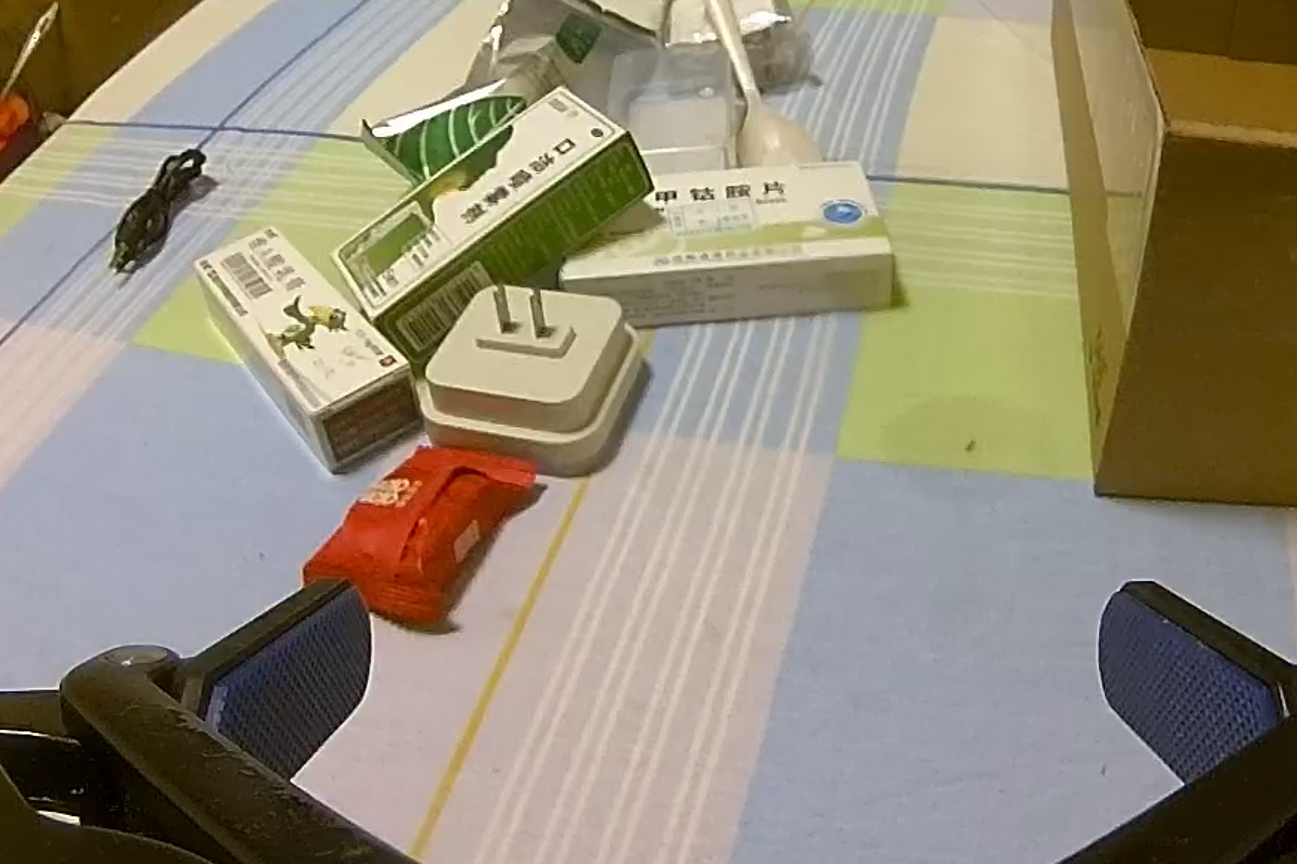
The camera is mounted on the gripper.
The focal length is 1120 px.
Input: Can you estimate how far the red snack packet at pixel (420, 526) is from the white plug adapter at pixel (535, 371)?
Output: Roughly 0.066 m.
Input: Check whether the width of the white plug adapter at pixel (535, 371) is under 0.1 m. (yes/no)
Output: Yes.
